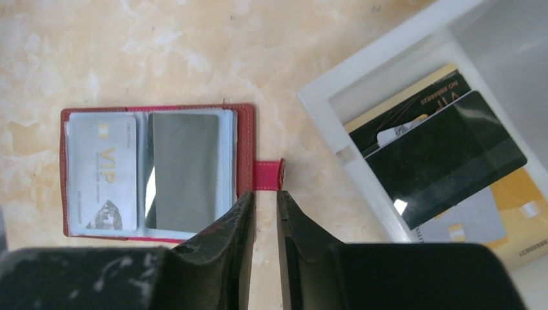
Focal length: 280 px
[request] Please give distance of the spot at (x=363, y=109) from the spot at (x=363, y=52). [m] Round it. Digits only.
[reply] 0.08
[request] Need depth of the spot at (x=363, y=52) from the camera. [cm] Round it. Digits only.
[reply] 12
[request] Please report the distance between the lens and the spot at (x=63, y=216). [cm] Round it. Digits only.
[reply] 23
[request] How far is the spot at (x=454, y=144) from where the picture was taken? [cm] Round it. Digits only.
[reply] 17
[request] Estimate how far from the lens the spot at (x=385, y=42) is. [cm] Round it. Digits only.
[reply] 12
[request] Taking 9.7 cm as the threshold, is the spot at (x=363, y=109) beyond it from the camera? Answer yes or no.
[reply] Yes
